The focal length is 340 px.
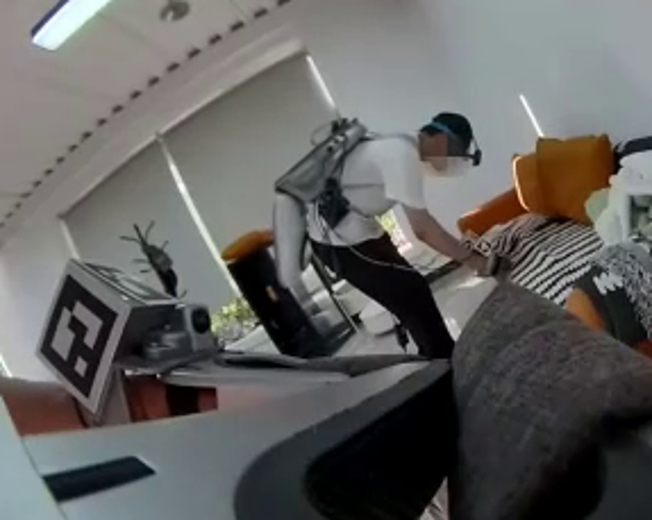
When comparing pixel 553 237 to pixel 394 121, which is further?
pixel 394 121

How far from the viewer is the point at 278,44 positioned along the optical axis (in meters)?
2.796

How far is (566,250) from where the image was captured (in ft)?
3.326

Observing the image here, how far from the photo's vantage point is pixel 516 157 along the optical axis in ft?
5.627

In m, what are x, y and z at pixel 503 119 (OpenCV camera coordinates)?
(1.112, -0.918, 1.894)

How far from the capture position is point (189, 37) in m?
2.646

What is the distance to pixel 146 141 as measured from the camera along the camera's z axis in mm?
3453

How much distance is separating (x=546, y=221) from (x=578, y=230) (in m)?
0.338

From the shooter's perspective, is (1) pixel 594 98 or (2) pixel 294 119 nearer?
(1) pixel 594 98

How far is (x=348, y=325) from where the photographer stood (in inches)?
121.68

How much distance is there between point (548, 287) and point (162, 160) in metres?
3.630

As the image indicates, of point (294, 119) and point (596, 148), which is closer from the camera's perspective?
point (596, 148)

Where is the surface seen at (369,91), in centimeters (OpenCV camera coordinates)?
(29.5, -141.0, 270.9)

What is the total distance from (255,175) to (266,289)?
1056mm

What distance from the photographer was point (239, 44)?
112.01 inches

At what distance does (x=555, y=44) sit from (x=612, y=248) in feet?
3.335

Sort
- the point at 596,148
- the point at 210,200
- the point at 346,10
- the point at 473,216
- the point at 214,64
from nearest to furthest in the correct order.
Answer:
1. the point at 596,148
2. the point at 473,216
3. the point at 346,10
4. the point at 214,64
5. the point at 210,200

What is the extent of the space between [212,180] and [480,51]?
267.5 centimetres

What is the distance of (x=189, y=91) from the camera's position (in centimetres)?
310.8

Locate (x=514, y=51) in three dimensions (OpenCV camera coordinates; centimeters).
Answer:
(87.0, -104.1, 131.0)

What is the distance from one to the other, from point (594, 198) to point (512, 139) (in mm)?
1285

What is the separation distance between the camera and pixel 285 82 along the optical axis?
9.982ft

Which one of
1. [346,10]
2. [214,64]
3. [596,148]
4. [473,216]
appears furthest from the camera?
[214,64]
